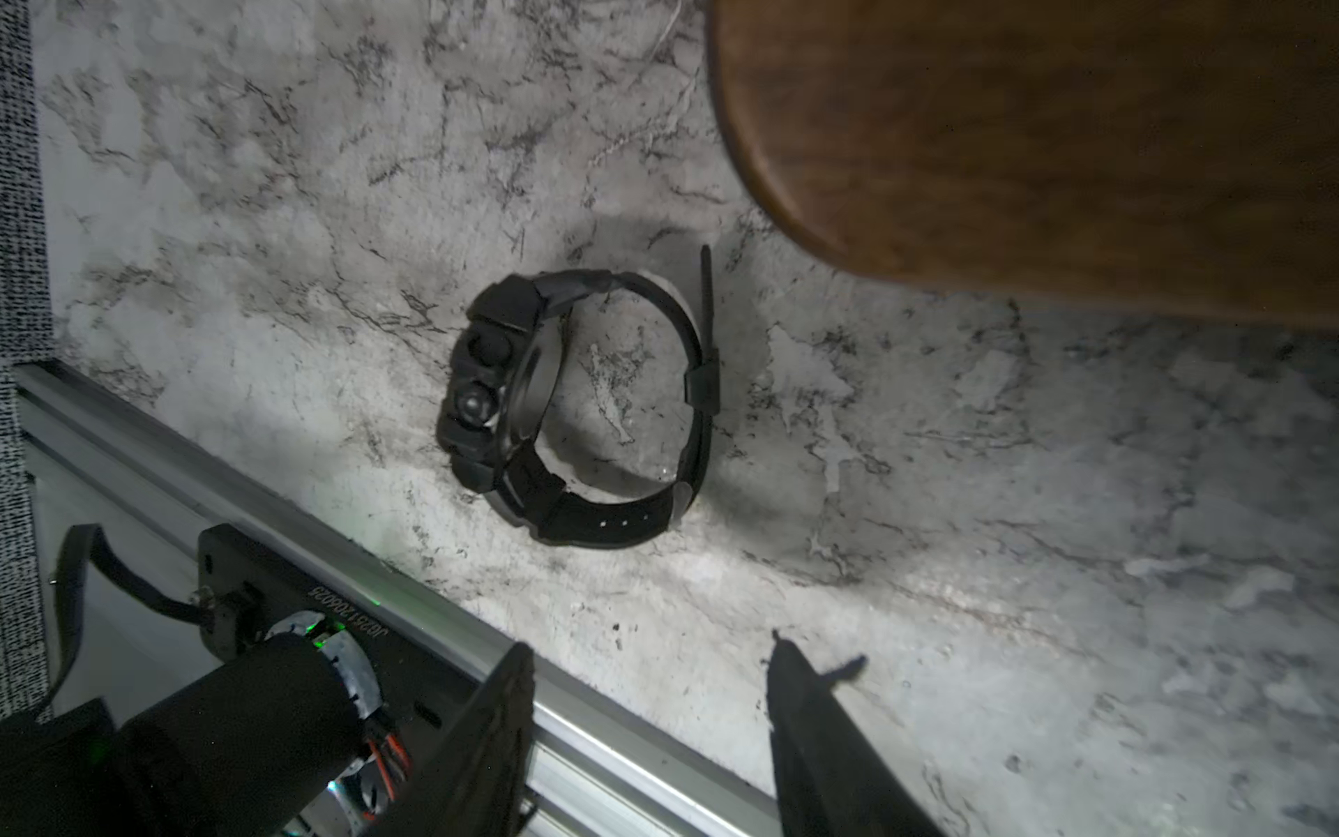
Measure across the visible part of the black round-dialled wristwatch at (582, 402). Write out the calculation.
True size: about 7.0 cm
Edges: (439, 414), (718, 392)
Size in pixels = sqrt((718 - 439)^2 + (414 - 392)^2) = 280 px
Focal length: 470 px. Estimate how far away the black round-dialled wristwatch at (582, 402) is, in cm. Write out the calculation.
Depth = focal length * true size / size in pixels = 470 * 7.0 / 280 = 11.8 cm
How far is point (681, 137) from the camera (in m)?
0.134
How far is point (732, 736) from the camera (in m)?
0.154
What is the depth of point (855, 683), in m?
0.137
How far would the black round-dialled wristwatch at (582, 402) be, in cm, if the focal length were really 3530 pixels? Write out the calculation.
Depth = focal length * true size / size in pixels = 3530 * 7.0 / 280 = 88.2 cm
